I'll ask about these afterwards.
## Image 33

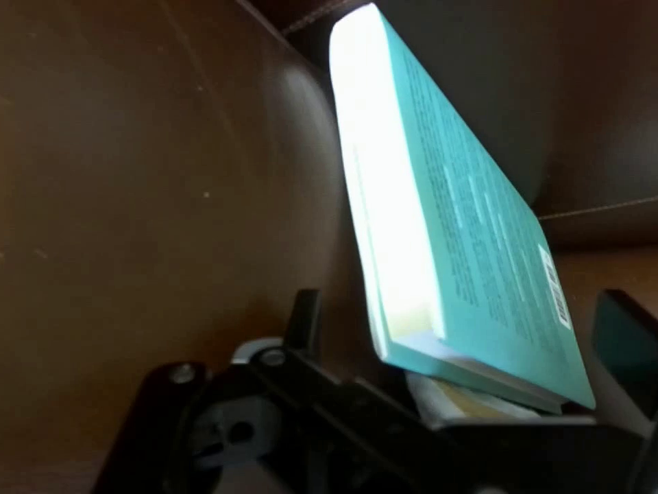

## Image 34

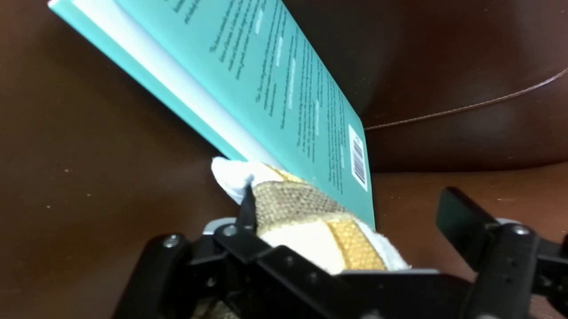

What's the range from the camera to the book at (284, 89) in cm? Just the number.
20.9
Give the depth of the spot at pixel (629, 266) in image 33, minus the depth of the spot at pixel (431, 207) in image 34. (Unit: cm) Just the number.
9.3
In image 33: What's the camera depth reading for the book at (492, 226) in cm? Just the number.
25.2
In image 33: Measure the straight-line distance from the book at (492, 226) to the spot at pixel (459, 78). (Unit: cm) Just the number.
8.5
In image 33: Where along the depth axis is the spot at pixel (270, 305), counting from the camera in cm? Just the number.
15.9
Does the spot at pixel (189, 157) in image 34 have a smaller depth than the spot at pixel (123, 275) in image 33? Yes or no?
No
